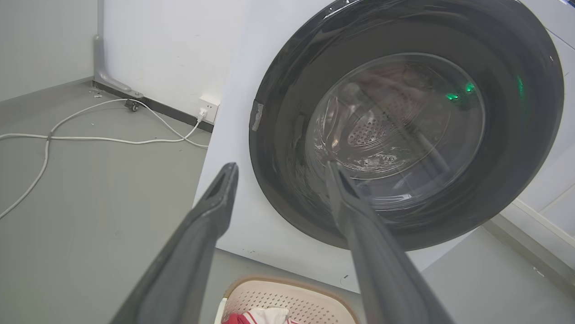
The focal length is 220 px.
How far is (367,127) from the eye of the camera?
450 mm

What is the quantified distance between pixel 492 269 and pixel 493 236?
0.398 metres

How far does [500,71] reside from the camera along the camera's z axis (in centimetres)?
31.0

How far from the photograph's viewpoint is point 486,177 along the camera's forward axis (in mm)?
406

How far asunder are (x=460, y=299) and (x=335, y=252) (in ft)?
2.284

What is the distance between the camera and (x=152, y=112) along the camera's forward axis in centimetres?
109.5

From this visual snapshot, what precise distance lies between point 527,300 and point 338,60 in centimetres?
150.8

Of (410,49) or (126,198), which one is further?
(126,198)

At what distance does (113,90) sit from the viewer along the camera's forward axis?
1055 millimetres

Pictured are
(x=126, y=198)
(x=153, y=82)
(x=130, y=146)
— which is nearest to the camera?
(x=126, y=198)

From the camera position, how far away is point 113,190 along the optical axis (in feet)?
2.255

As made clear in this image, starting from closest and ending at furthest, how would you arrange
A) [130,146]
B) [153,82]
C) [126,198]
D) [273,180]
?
[273,180] → [126,198] → [130,146] → [153,82]

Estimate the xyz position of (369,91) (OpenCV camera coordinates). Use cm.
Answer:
(14.9, -13.0, 40.3)

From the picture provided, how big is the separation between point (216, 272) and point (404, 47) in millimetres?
661

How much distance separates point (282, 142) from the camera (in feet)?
1.331

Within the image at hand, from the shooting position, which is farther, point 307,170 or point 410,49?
point 307,170

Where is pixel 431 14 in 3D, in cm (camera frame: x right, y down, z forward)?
(19.4, -19.8, 28.4)

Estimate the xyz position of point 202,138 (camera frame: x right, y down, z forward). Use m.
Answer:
(-0.419, -0.118, 1.091)

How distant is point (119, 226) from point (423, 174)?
78.1 cm

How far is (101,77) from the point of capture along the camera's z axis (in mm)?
1004

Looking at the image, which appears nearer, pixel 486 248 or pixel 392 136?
pixel 392 136

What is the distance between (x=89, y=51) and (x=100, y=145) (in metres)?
0.453

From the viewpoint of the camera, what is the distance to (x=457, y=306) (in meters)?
0.835
